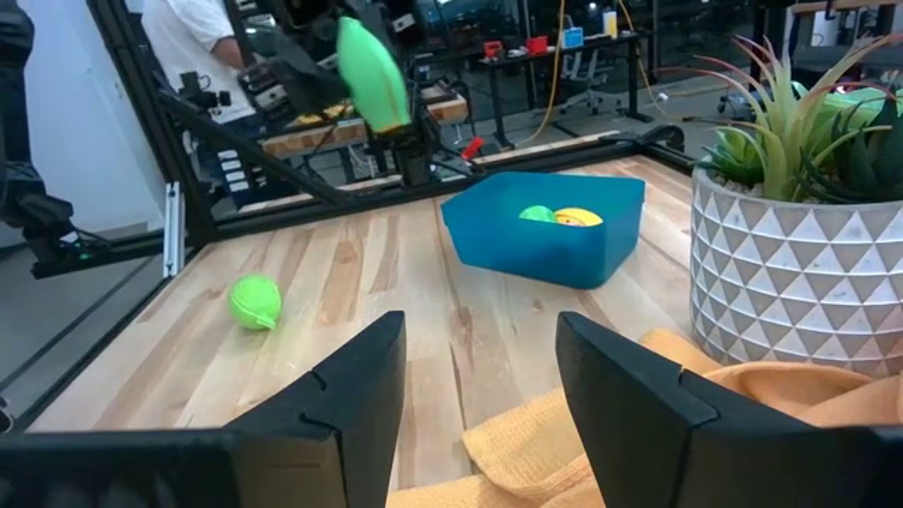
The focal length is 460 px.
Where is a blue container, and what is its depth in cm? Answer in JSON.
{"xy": [562, 254], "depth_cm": 41.5}
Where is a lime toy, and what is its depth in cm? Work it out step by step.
Pixel: (256, 298)
Endpoints: (256, 275), (256, 329)
Span in the image = 329 - 275 = 54 px
Actual span: about 5.5 cm
Depth = focal length * actual span / span in the image = 460 * 5.5 / 54 = 46.9 cm
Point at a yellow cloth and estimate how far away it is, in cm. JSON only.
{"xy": [525, 449], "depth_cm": 26.8}
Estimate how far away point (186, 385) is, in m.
0.399
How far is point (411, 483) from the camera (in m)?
0.272
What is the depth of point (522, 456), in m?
0.262
